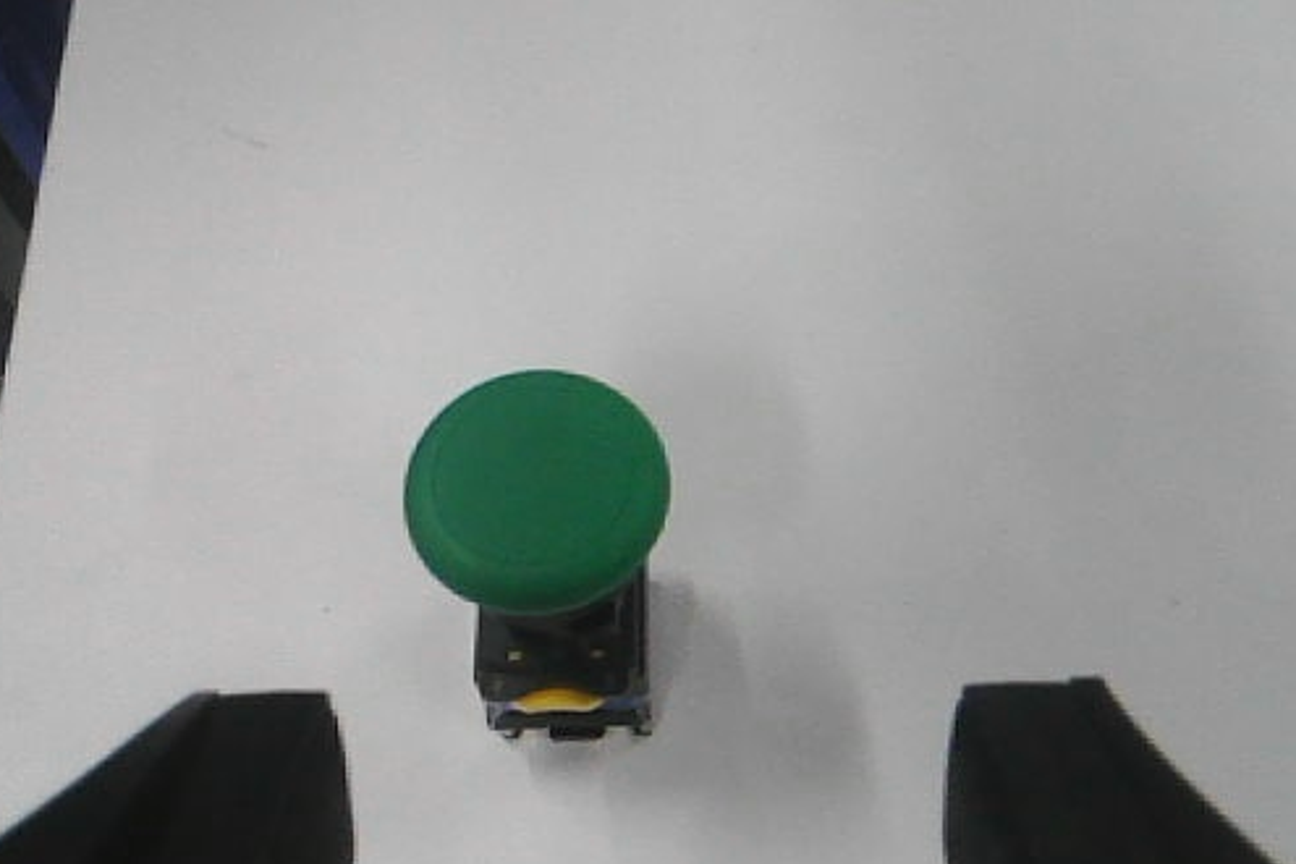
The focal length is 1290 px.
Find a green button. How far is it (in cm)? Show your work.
Pixel: (535, 485)
Endpoints: (407, 493), (668, 493)
Size in pixels = 668 - 407 = 261 px
Actual size ≈ 3.7 cm
Depth = focal length × actual size / size in pixels = 1290 × 3.7 / 261 = 18.3 cm
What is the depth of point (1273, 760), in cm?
23.2
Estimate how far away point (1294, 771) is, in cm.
23.1
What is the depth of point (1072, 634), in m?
0.245
